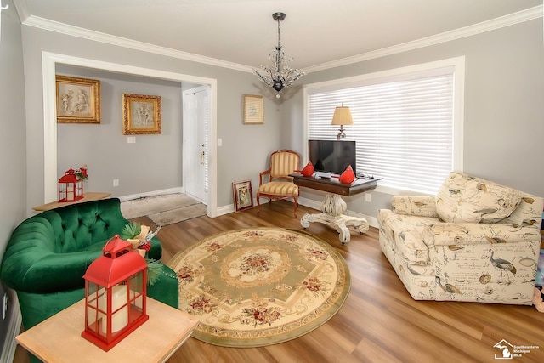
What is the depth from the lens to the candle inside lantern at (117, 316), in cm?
103.3
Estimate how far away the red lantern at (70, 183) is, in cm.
276.4
